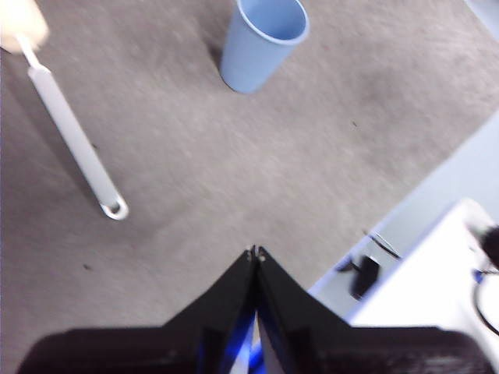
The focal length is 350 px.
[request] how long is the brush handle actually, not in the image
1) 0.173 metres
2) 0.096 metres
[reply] 1)
